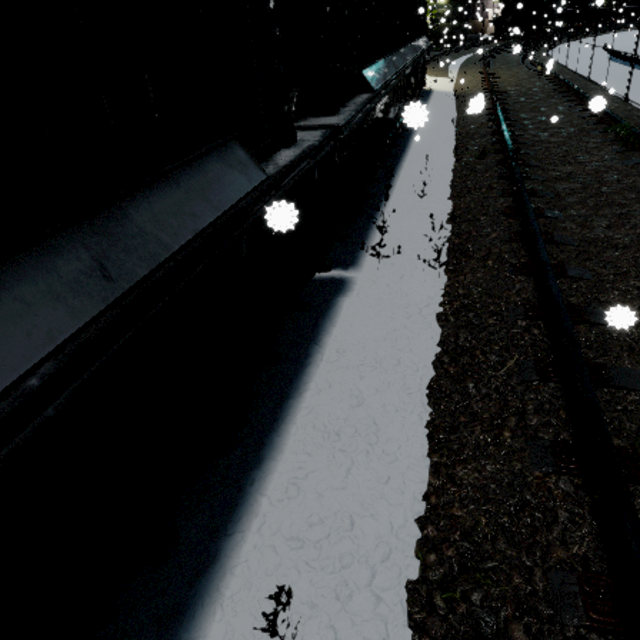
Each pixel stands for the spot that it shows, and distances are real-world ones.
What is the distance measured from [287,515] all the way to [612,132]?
29.8 ft

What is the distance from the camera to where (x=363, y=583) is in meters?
2.19

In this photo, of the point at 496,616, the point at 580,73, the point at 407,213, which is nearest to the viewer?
the point at 496,616

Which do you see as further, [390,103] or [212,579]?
[390,103]

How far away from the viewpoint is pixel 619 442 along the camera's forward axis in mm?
2537

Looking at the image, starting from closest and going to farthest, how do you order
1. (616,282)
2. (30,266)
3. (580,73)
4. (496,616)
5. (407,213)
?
(30,266)
(496,616)
(616,282)
(407,213)
(580,73)

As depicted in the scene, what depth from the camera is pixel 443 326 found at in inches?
148

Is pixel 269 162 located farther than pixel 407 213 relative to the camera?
No

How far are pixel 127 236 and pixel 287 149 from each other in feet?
5.86

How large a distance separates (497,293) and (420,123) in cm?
169

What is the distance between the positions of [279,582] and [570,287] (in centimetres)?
326

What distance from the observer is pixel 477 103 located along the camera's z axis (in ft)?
15.8

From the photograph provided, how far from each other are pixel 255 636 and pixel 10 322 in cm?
160

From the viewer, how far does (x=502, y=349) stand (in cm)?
333

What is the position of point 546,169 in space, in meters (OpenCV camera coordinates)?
(3.49, -2.32, 6.60)

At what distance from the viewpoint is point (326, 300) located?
4080 millimetres

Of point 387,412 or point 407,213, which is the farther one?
point 407,213

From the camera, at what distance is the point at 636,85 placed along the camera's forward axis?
12734mm

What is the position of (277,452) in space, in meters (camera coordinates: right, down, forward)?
(-0.23, 0.76, 2.78)

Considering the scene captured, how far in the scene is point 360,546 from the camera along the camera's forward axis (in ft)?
7.64

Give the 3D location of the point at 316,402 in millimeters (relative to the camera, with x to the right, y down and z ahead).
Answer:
(-9, 525, 3066)

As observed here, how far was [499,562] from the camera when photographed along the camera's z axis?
216cm

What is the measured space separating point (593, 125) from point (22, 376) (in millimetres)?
10471
